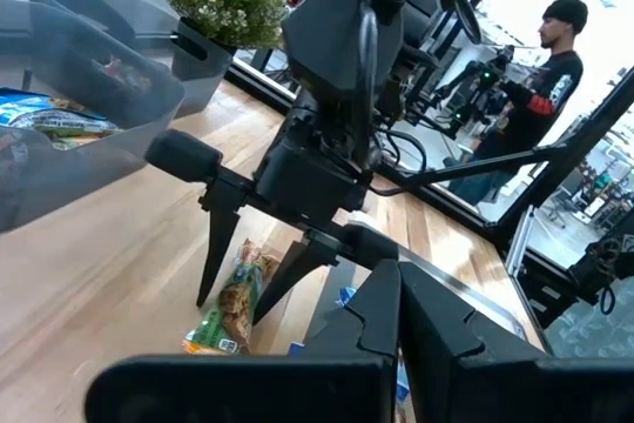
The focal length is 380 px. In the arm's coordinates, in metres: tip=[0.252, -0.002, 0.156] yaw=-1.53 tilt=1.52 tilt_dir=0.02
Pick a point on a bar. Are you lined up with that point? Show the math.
Bar: pixel (228, 317)
Going straight down, the gripper lands: below the image
Gap right in the image ≈ -0.036 m
Gap up in the image ≈ 0.121 m
Image right, in the arm's axes = (cos(yaw), sin(yaw)) = (cos(-1.53), sin(-1.53)) = (0.041, -0.999)
Image up, in the arm's axes = (-sin(yaw), cos(yaw)) = (0.999, 0.041)
Move = gap right × image right + gap up × image up = -0.036 × (0.041, -0.999) + 0.121 × (0.999, 0.041) = (0.119, 0.041) m
Target = tip + move = (0.252, -0.002) + (0.119, 0.041) = (0.371, 0.039) m
Distance to move = √(0.119² + 0.041²) = 0.126 m
Lined up (within 0.02 m)? 0.126 ≥ 0.02, so no
